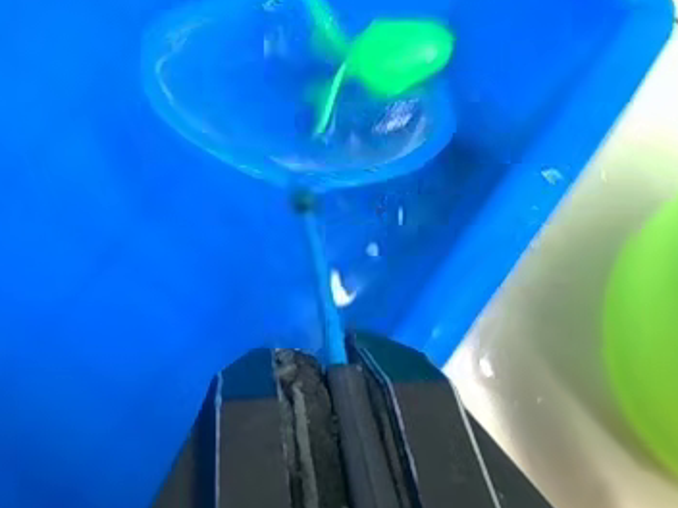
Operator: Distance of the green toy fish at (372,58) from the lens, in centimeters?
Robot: 17.8 centimeters
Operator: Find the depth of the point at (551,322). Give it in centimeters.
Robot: 20.6 centimeters
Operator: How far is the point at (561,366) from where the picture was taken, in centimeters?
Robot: 20.5 centimeters
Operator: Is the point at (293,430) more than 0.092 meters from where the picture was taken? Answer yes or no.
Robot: no
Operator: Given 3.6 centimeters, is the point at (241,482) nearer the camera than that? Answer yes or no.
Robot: no
